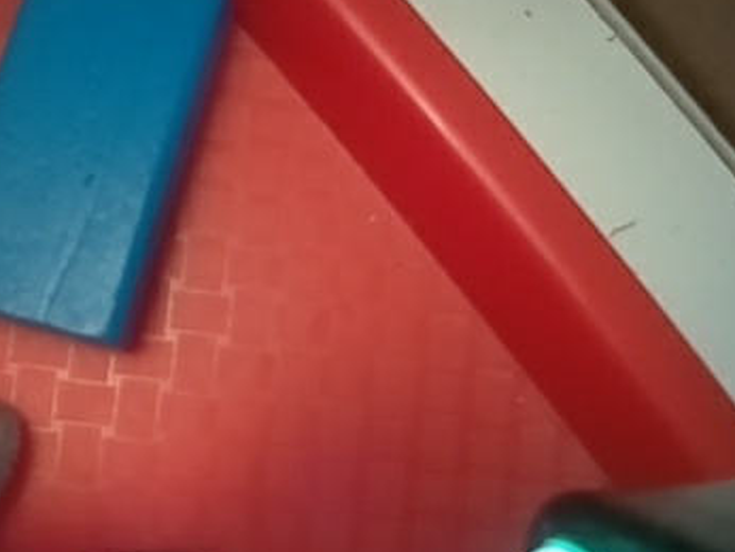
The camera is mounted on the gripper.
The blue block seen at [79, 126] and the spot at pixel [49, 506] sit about 5.9cm from each other.
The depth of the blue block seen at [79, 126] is 10.0cm.
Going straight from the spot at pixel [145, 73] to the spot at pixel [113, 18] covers 1.0cm.
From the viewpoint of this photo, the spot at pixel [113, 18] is 10.4cm away.
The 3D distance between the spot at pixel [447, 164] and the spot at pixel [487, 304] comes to 2.6cm.
